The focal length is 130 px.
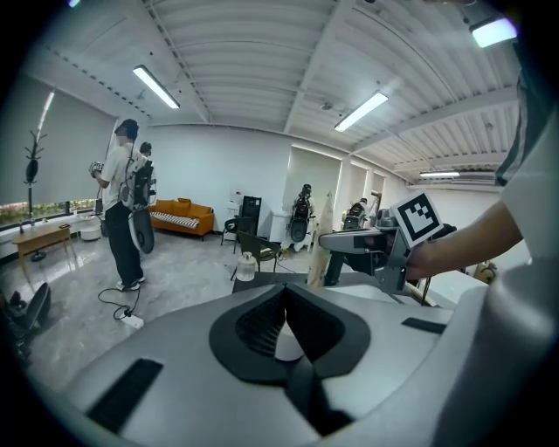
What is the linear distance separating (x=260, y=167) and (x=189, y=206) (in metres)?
1.91

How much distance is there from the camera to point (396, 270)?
0.511 feet

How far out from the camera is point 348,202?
3572 millimetres

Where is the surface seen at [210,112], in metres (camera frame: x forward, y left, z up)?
(2.256, 1.590, 2.444)

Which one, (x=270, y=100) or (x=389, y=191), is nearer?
(x=270, y=100)

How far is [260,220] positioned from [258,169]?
122.6 cm

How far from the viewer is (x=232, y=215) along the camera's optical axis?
9.116 feet

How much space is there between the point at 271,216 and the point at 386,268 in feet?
10.18

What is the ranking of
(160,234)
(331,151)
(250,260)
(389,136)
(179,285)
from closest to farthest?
1. (250,260)
2. (179,285)
3. (389,136)
4. (160,234)
5. (331,151)

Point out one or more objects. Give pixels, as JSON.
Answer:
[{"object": "cup", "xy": [287, 345]}]

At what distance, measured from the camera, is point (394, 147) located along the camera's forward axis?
2381 mm

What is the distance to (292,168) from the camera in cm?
322.1

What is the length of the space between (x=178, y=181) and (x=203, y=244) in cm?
175.8

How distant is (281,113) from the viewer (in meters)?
2.28

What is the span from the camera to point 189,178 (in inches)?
106.10

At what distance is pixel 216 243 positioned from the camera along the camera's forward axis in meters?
2.51

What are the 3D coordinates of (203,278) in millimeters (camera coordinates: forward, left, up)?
(1423, 951, -715)

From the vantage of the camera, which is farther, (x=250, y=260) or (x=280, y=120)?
(x=280, y=120)
